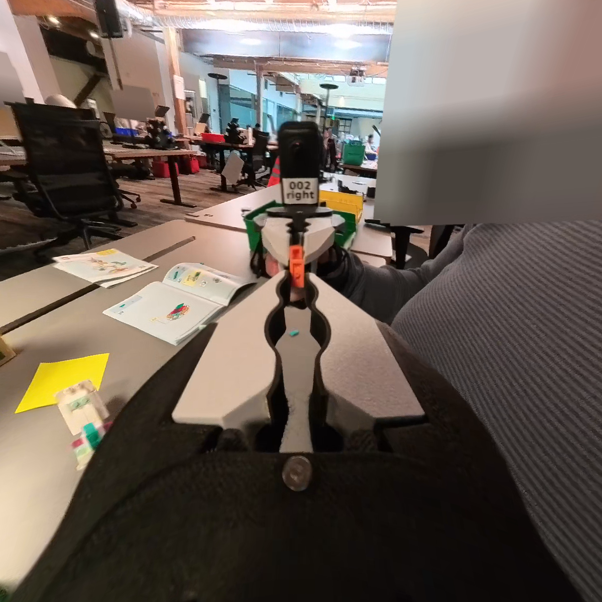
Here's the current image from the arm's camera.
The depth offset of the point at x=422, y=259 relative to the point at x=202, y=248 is 0.690 m.
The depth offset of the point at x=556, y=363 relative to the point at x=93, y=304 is -0.324 m.
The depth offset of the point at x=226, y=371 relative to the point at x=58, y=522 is -0.142 m.
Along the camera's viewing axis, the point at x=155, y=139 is 2.939 m out.
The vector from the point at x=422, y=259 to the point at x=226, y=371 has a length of 1.537 m.
